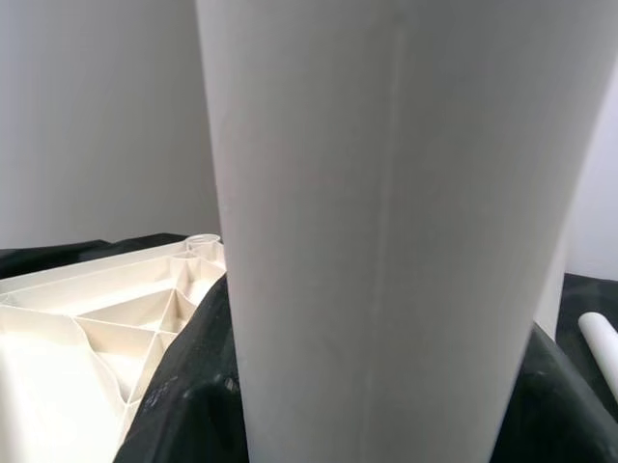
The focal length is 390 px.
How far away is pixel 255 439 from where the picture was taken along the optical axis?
62mm

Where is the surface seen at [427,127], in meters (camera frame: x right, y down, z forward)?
(0.014, -0.011, 0.045)

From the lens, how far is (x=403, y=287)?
0.05 meters

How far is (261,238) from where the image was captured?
5.6 centimetres

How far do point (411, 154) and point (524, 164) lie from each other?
0.01m

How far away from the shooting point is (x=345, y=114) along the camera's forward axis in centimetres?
4.6

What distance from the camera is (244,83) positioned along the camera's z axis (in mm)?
50

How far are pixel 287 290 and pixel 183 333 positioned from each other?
0.96 inches

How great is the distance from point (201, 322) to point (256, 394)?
0.02 meters

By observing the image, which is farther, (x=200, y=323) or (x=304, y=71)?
(x=200, y=323)

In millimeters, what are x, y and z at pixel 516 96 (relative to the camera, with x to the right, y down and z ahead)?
(24, -15, 44)

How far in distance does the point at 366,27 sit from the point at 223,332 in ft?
0.16

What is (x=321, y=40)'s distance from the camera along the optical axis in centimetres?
4.4

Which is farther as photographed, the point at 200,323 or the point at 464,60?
the point at 200,323

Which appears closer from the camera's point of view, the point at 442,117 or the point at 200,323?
the point at 442,117

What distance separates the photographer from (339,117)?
4.6 centimetres

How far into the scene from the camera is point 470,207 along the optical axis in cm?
4.8

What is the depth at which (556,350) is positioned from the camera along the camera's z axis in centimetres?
6.5

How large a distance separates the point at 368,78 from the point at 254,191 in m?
0.02

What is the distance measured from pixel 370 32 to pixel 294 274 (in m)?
0.03

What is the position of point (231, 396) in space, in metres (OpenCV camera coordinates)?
(-0.012, 0.026, 0.059)
